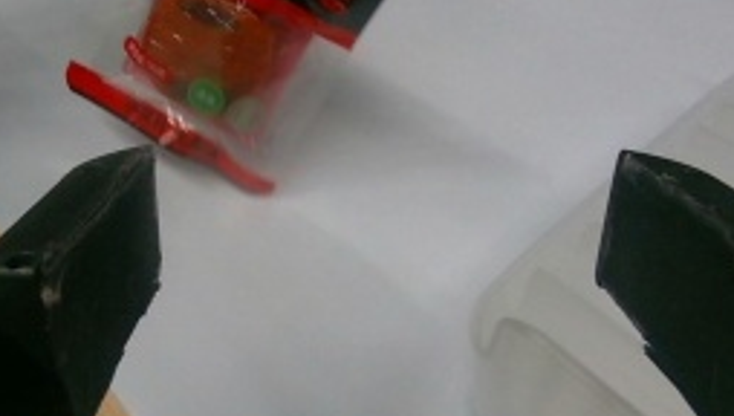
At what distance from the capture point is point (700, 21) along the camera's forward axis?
42.5 cm

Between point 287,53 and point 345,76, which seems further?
point 345,76

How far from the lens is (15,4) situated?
1.434ft

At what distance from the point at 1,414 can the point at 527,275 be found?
180mm

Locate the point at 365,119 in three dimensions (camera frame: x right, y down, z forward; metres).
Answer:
(-0.001, -0.051, 0.357)

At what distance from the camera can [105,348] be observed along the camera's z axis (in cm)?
7.6

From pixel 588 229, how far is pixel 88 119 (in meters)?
0.277

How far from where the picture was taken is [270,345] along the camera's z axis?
263mm

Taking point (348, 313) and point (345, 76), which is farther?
point (345, 76)

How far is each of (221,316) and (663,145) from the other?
7.76 inches

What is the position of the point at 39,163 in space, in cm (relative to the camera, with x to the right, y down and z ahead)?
(-18.0, -2.4, 33.0)

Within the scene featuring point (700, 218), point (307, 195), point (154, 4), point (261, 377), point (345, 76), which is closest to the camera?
point (700, 218)

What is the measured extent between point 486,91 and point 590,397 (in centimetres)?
24.2

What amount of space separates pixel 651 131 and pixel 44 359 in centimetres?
34.9

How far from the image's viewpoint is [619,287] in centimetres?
9.8

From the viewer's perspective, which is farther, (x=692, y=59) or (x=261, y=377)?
(x=692, y=59)

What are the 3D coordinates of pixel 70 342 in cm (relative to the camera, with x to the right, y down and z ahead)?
(-3.2, 1.5, 6.7)

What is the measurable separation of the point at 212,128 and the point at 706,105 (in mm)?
228

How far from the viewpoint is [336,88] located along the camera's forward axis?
0.374 m

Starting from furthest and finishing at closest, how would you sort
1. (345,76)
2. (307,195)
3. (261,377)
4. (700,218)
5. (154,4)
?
1. (345,76)
2. (307,195)
3. (154,4)
4. (261,377)
5. (700,218)

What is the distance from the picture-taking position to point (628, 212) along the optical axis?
0.094m

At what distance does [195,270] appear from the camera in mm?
287

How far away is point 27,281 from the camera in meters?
0.061
